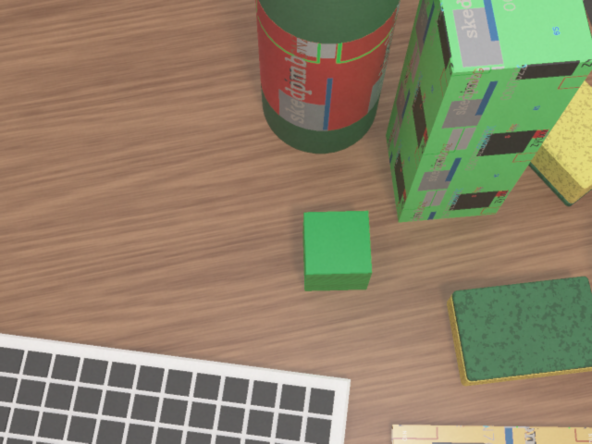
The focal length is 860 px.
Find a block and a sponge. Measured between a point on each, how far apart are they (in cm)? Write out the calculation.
Block: at (337, 251), depth ~ 56.8 cm
Sponge: at (522, 330), depth ~ 56.8 cm
Gap across the image ~ 13.3 cm
Depth gap = 56.8 - 56.8 = 0.0 cm
Straight-line distance = sqrt(gap across the image**2 + depth gap**2) = sqrt(13.3**2 + 0.0**2) = 13.3 cm
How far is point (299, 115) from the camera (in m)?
0.585
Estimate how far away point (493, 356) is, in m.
0.562
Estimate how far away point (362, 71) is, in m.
0.534
